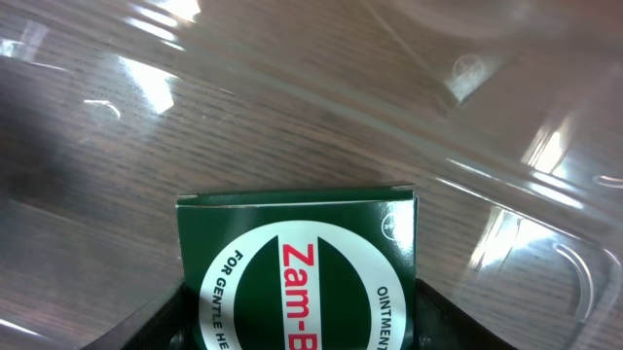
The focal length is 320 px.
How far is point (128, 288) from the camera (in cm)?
11.7
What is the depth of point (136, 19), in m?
0.102
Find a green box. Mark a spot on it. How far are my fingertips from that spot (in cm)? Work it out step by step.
Where the fingertips would meet: pixel (307, 289), depth ≈ 9.5 cm
Green box: pixel (299, 256), depth ≈ 7.9 cm
Forward = object depth − fingertip depth = 7.9 − 9.5 = -1.6 cm
Right of the fingertips ≈ -0.2 cm
Down from the fingertips ≈ -1.4 cm
Straight-line distance = √(forward² + right² + down²) = √((-1.6)² + (-0.2)² + (-1.4)²) = 2.1 cm
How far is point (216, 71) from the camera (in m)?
0.104
